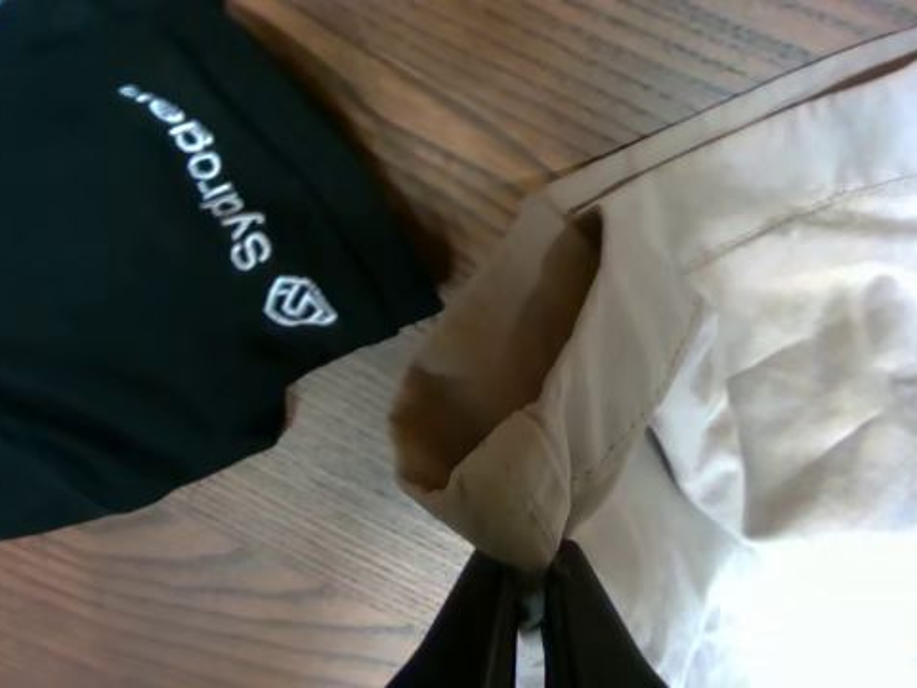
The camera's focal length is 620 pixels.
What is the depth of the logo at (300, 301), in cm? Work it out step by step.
Real size ≈ 1.5 cm
Edge pixels: (266, 301), (325, 301)
Size in the image = 325 − 266 = 59 px
Depth = focal length × real size ÷ size in the image = 620 × 1.5 ÷ 59 = 15.8 cm
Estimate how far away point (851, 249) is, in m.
0.170
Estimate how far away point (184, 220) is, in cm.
15.3
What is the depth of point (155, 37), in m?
0.142
